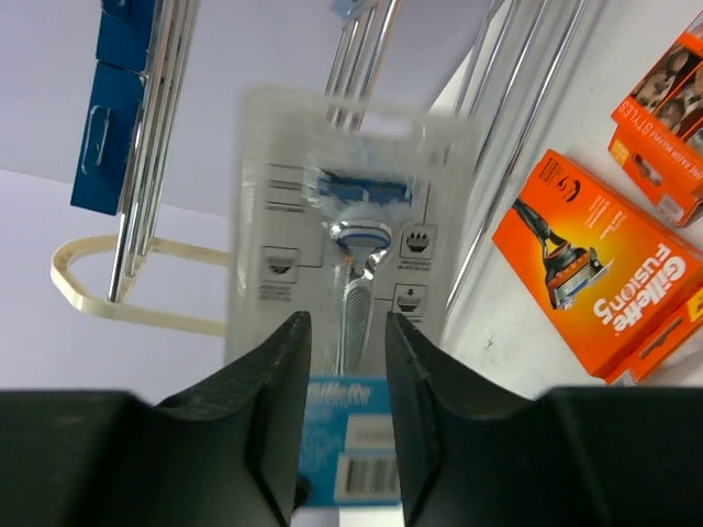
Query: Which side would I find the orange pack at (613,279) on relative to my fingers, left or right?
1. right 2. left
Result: 1
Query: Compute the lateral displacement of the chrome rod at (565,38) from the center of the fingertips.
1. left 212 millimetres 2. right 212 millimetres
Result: 2
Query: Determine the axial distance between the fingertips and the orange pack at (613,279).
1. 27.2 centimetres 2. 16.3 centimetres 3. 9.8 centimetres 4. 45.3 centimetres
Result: 3
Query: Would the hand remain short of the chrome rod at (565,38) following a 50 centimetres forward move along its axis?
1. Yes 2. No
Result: 2
